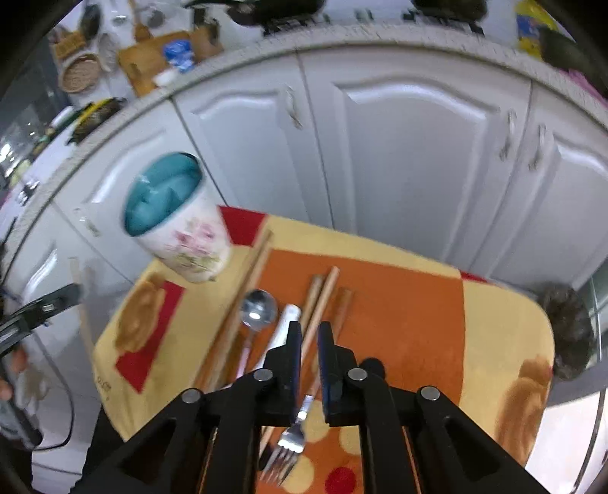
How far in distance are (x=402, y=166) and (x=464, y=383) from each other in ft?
1.44

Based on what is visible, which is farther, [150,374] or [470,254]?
[470,254]

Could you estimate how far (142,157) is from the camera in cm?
49.6

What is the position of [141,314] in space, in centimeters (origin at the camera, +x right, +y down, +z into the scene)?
(-24.6, 6.7, 28.3)

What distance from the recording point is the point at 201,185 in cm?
22.0

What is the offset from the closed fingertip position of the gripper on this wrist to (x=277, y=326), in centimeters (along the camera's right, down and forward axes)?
(-3.0, 2.1, 10.5)

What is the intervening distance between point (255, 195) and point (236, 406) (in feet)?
2.54

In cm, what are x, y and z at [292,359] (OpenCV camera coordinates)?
(-0.6, 3.6, 8.8)

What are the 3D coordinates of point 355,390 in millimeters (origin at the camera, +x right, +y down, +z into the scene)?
(17, 43, 73)

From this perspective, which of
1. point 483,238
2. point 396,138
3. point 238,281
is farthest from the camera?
point 483,238

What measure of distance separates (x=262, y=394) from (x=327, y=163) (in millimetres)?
555

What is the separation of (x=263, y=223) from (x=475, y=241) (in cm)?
52.9

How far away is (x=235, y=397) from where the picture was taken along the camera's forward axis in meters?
0.07

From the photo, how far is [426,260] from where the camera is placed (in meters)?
0.24

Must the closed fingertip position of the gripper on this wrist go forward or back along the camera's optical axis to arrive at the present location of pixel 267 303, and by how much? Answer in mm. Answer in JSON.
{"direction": "forward", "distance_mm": 105}

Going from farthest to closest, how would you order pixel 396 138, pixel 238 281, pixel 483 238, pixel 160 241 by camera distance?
pixel 483 238, pixel 396 138, pixel 238 281, pixel 160 241

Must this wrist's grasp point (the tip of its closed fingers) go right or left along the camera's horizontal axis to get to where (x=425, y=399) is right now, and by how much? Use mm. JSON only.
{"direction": "right", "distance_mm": 38}

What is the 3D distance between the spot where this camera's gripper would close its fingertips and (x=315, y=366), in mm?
91

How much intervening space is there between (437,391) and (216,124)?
0.73 metres

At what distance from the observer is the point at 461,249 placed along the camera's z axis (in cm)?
54.3

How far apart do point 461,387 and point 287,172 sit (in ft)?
2.04

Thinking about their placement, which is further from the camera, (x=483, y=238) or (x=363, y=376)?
(x=483, y=238)

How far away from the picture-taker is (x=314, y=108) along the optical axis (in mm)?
412

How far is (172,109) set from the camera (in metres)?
0.51

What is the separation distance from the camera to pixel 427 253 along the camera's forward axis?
623 mm

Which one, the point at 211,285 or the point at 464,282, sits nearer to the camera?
the point at 464,282

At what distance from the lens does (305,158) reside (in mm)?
544
